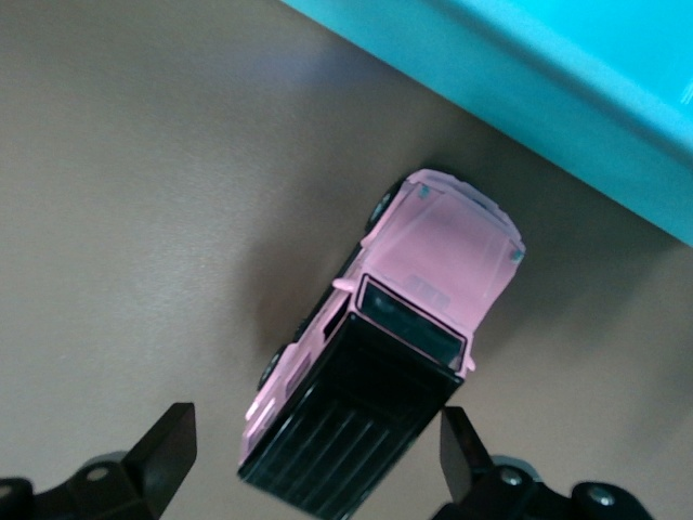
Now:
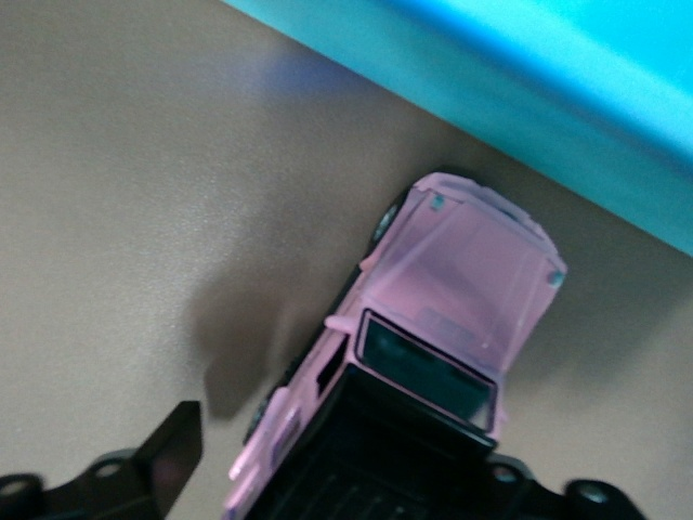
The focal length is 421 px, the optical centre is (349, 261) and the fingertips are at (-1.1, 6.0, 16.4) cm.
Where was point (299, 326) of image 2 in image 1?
[320, 280]
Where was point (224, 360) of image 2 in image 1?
[258, 308]
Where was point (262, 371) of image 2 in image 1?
[288, 316]
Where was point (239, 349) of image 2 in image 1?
[270, 298]
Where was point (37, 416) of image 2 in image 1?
[80, 344]
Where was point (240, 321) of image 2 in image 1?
[273, 275]
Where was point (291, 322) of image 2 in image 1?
[316, 276]
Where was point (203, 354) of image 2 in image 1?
[239, 304]
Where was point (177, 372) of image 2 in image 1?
[215, 317]
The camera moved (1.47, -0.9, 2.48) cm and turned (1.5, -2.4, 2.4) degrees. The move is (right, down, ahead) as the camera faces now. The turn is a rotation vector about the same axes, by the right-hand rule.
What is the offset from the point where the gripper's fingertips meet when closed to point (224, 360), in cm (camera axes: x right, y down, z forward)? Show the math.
Same point in image 1: (258, 308)
Lens distortion: small
Corrected for the turn = (258, 308) rotated by (-1.5, 2.4, -2.4) degrees = (278, 322)
Disparity in x = 278 - 224 = 54 px
Pixels from centre = 278 - 349 = -71 px
Depth = (focal length · move right - pixels from centre · move ahead) / disparity = (421 · 1.47 - (-71) · 2.48) / 54 = (618.87 - (-176.08)) / 54 = 794.95 / 54 = 14.7 cm
Right of the camera = (x - centre x) · depth / focal length = (224 - 349) · 14.7 / 421 = -4.4 cm
Down from the camera = (y - centre y) · depth / focal length = (360 - 261) · 14.7 / 421 = 3.5 cm
From the fingertips = (right, down, depth) - fingertips = (-4.4, 3.5, 14.7) - (-1.1, 6.0, 16.4) = (-3.3, -2.5, -1.7) cm
Between the fingers? no
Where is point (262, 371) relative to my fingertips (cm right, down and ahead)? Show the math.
Same point in image 1: (288, 316)
Lens distortion: small
Corrected for the turn = (288, 316) rotated by (-1.5, 2.4, -2.4) degrees = (308, 329)
Disparity in x = 308 - 262 = 46 px
Pixels from centre = 308 - 349 = -41 px
Depth = (focal length · move right - pixels from centre · move ahead) / disparity = (421 · 1.47 - (-41) · 2.48) / 46 = (618.87 - (-101.68)) / 46 = 720.55 / 46 = 15.7 cm
Right of the camera = (x - centre x) · depth / focal length = (262 - 349) · 15.7 / 421 = -3.2 cm
Down from the camera = (y - centre y) · depth / focal length = (371 - 261) · 15.7 / 421 = 4.1 cm
From the fingertips = (right, down, depth) - fingertips = (-3.2, 4.1, 15.7) - (-1.1, 6.0, 16.4) = (-2.1, -1.9, -0.7) cm
Between the fingers? no
